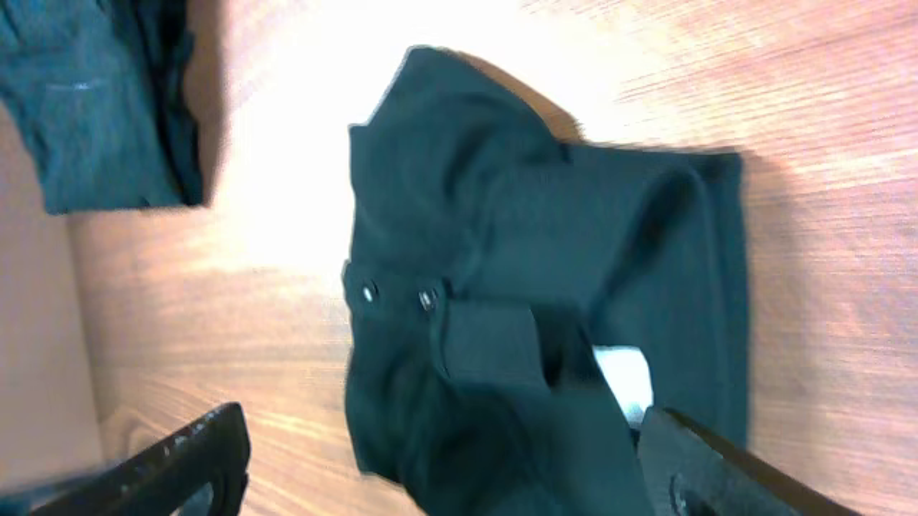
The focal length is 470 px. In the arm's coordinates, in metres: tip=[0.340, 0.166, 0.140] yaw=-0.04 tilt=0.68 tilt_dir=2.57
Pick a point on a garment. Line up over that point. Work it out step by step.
Garment: at (547, 248)
Going straight down, the gripper lands at: (624, 314)
Gap right in the picture: about -0.030 m
Gap up in the picture: about 0.028 m
Picture right, in the arm's axes = (cos(yaw), sin(yaw)) = (cos(-0.04), sin(-0.04)) = (0.999, -0.040)
Picture up, in the arm's axes = (-sin(yaw), cos(yaw)) = (0.040, 0.999)
Move = gap right * picture right + gap up * picture up = -0.030 * (0.999, -0.040) + 0.028 * (0.040, 0.999) = (-0.029, 0.029) m
New position = tip + move = (0.340, 0.166) + (-0.029, 0.029) = (0.311, 0.195) m
Distance to move = sqrt((-0.029)^2 + 0.029^2) = 0.041 m
Lined up to begin with (within 0.02 m)? 0.041 >= 0.02, so no
